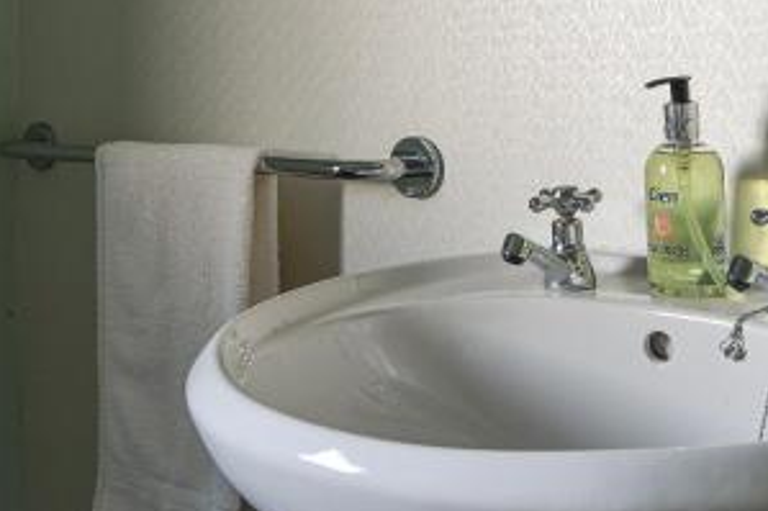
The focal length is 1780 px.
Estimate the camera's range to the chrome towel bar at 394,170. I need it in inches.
approx. 65.6 inches
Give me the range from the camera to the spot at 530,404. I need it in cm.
approx. 144.9 centimeters
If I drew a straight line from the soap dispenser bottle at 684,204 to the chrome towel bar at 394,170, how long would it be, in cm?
approx. 34.1 centimeters
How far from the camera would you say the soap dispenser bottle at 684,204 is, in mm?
approx. 1436 millimeters
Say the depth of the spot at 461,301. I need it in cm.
approx. 148.2 centimeters
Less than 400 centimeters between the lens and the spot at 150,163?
yes
